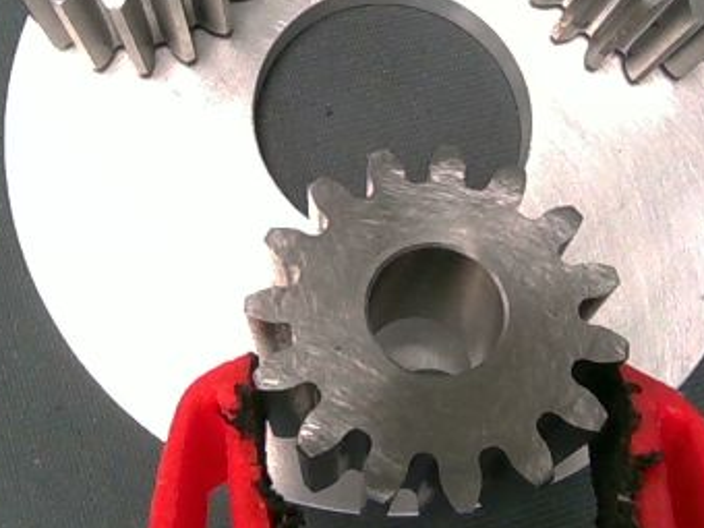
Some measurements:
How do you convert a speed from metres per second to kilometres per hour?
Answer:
Multiply the speed in metres per second by 3.6.
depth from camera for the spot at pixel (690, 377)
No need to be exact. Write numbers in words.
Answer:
Six inches.
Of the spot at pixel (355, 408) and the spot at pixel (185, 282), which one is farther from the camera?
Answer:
The spot at pixel (185, 282).
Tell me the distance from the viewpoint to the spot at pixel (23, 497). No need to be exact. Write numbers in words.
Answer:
Six inches.
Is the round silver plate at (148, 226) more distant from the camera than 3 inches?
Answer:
Yes.
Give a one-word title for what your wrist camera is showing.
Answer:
Gears
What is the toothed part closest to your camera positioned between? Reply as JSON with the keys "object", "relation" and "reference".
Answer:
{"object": "toothed metal part", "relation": "between", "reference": "gripper fingers"}
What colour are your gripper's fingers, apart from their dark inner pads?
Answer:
Bright red
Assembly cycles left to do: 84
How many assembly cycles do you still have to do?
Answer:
84 cycles
